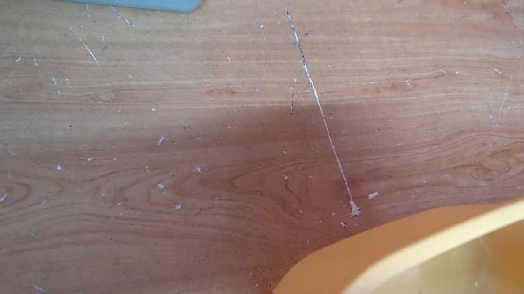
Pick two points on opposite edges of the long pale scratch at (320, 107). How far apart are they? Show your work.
Real size ≈ 17.3 cm
Edges: (289, 13), (357, 216)
Apparent size = √((357 - 289)² + (216 - 13)²) = 214 px
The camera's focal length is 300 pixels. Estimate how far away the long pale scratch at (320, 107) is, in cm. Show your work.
Distance = focal length · real size / apparent size = 300 · 17.3 / 214 = 24.3 cm
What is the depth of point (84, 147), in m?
0.196
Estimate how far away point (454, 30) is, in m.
0.297
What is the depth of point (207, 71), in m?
0.228
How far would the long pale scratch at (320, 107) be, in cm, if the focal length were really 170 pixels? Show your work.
Distance = focal length · real size / apparent size = 170 · 17.3 / 214 = 13.7 cm
